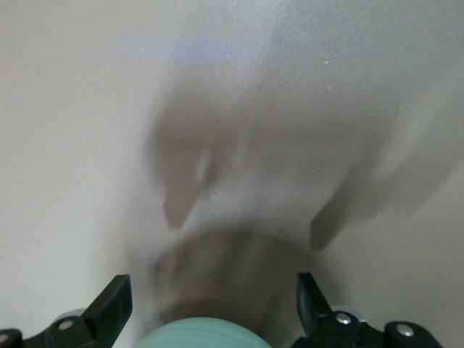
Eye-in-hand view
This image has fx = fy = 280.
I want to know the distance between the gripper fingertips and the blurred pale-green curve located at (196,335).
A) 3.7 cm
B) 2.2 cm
A
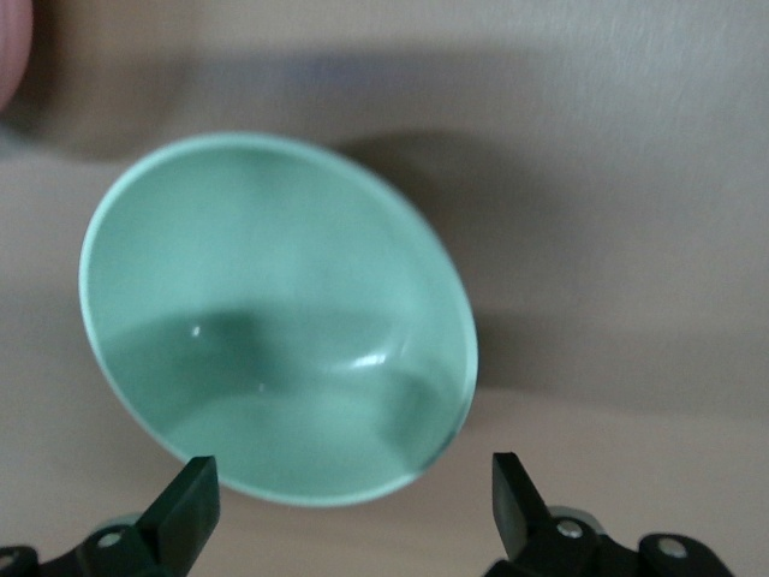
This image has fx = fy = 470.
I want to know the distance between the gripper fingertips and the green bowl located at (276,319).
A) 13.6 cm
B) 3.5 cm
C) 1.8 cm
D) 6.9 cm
D
